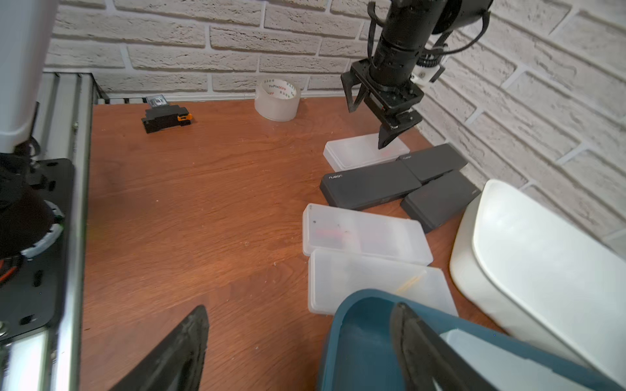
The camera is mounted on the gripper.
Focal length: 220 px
(1) To get the tape roll onto the blue bin near 359,365, is the required image direction down or up?
Solution: Down
(2) The blue bin near 359,365 doesn't move, so does the tape roll have to travel farther from the camera or closer to the camera to get to it?
Solution: Closer
(3) which way should the gripper go, right or left, to line up with the tape roll?
Solution: Left
(4) Quick one: is the gripper right or left of the blue bin near 359,365 in the frame?
Solution: Left
